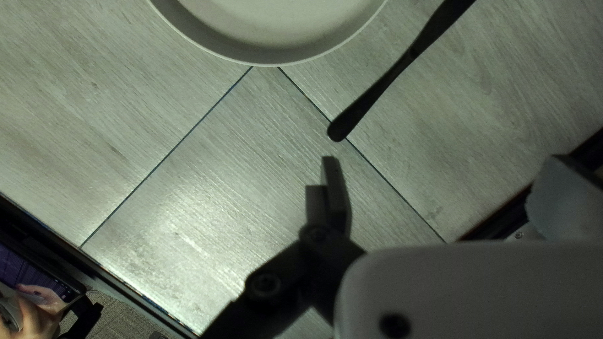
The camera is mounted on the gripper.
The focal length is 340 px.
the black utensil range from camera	32.5 centimeters
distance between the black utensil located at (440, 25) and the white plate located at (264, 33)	16.9 centimeters
